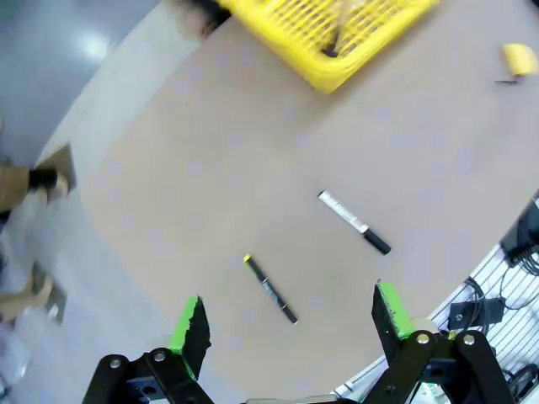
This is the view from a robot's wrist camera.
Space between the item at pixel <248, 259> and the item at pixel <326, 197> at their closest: 137 mm
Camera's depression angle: 81 deg
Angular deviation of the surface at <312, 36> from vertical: 88 deg
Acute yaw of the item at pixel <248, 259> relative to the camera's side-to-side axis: 54 deg
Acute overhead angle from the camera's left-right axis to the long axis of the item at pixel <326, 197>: 40 deg
